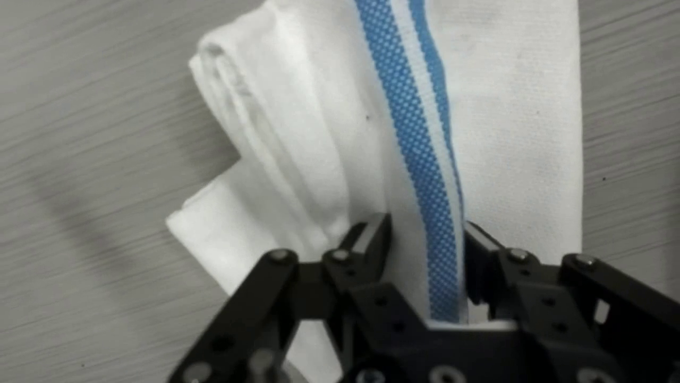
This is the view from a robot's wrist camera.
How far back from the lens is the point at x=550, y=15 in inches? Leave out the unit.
5.7

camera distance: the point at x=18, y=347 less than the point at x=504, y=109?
No

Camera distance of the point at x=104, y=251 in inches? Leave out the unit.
7.4

